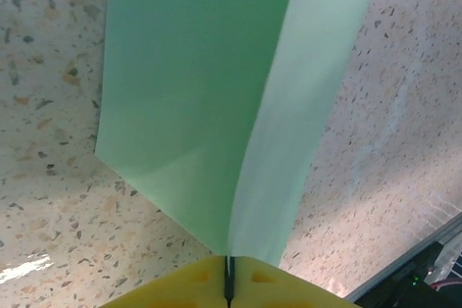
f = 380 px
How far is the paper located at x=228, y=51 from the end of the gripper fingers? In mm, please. 55 millimetres.
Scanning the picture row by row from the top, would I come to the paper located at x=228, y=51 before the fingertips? Yes.
